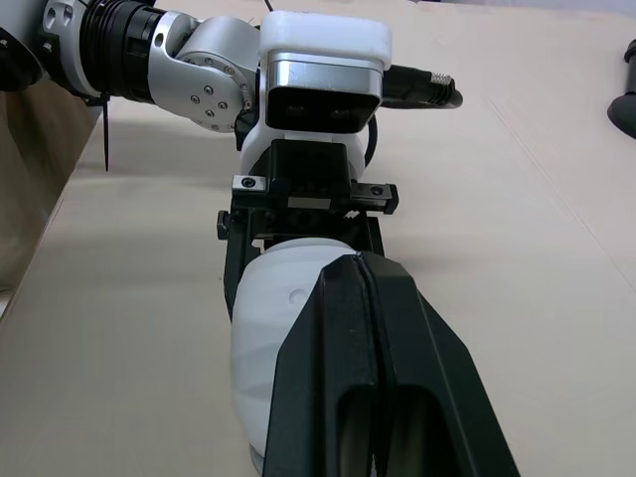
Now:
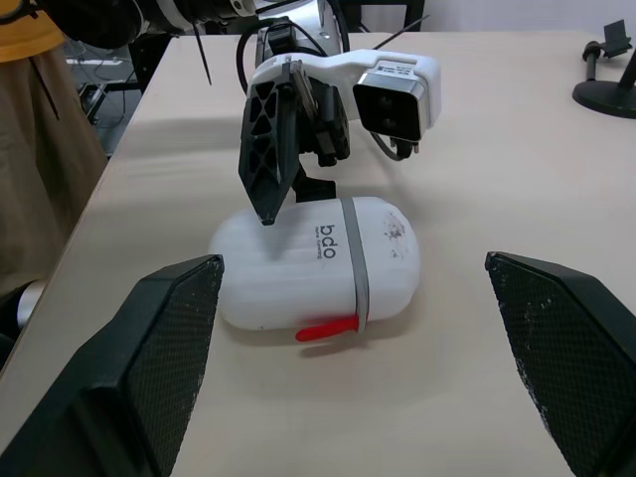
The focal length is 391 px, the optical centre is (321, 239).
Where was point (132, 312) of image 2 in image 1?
on the gripper
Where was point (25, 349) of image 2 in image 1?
out of view
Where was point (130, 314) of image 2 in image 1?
on the gripper
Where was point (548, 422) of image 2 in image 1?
on the gripper
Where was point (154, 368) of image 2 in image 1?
on the gripper
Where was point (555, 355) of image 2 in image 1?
on the gripper
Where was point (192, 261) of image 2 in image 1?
on the gripper
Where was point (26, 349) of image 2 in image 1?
out of view
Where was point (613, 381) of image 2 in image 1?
on the gripper
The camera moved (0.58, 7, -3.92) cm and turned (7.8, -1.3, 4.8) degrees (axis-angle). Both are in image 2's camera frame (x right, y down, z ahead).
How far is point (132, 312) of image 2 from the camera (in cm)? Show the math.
In image 1: it moves with the camera, so can't triangulate
Estimated depth: about 6.7 cm
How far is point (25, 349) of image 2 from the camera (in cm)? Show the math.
In image 1: out of view, so can't triangulate
Estimated depth: about 19.8 cm
